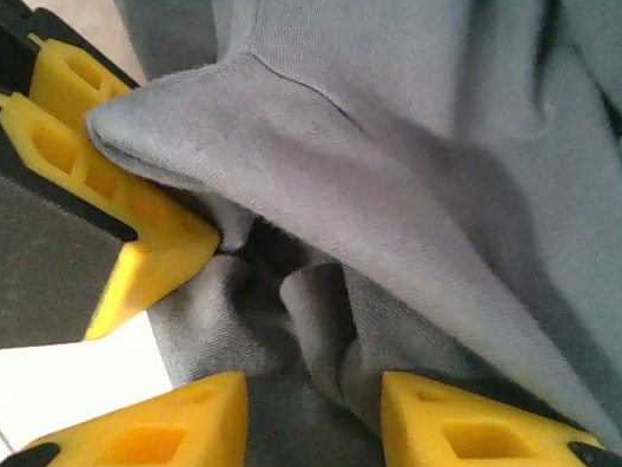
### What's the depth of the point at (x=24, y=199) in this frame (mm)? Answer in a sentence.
It's 82 mm away.

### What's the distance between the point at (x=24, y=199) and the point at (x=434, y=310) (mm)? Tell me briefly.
About 74 mm, straight-line.

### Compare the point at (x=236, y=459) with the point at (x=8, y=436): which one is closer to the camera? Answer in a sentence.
The point at (x=236, y=459) is closer.

